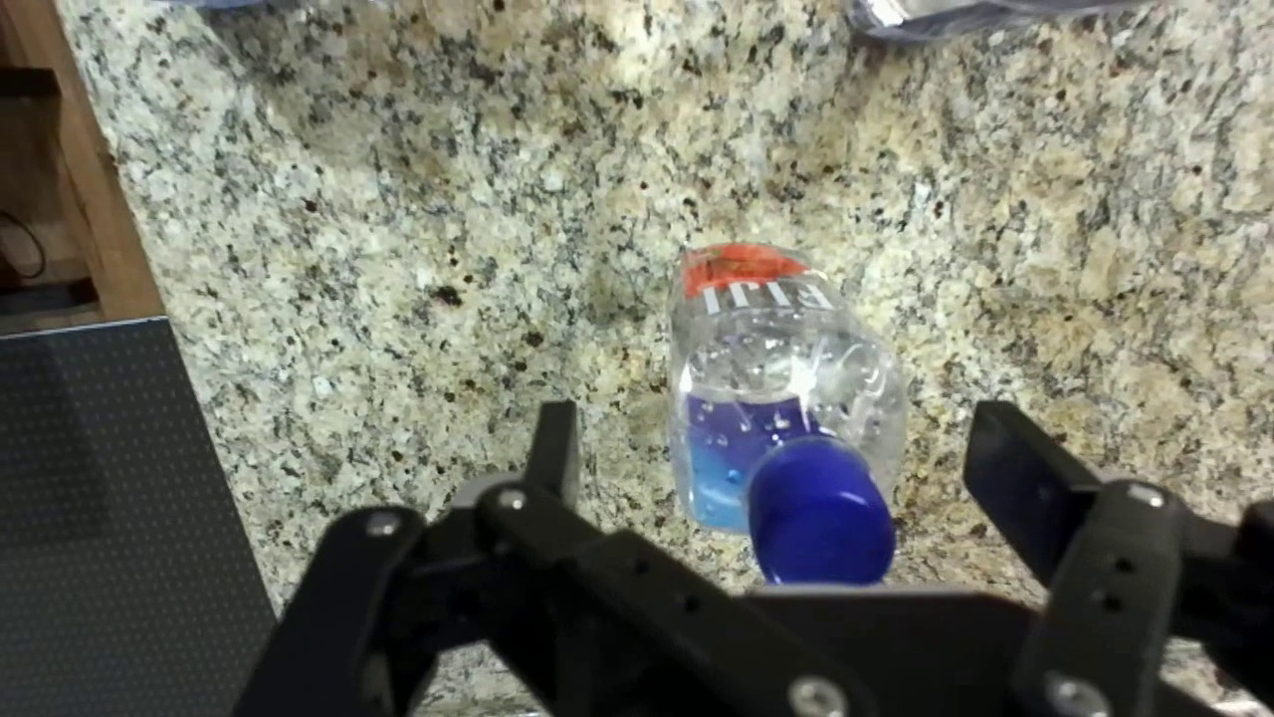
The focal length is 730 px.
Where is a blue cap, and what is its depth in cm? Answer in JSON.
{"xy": [821, 513], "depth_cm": 15.1}
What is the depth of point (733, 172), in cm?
30.2
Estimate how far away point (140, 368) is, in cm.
127.4
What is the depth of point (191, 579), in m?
1.418
